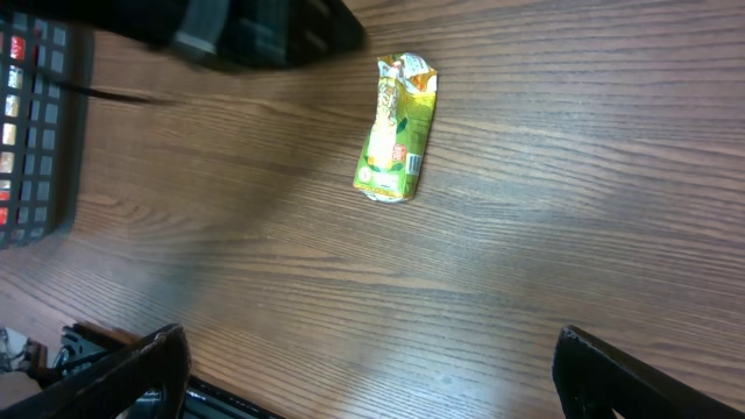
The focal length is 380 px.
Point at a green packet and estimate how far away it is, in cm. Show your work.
Location: (389, 167)
Edge pixels: (382, 200), (412, 54)
Apparent size = √((412 - 382)² + (200 - 54)²) = 149 px
Real size ≈ 14.1 cm
Depth = focal length · real size / apparent size = 380 · 14.1 / 149 = 36.0 cm
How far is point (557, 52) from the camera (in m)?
0.34
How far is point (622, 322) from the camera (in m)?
0.32
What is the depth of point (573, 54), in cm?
33.8
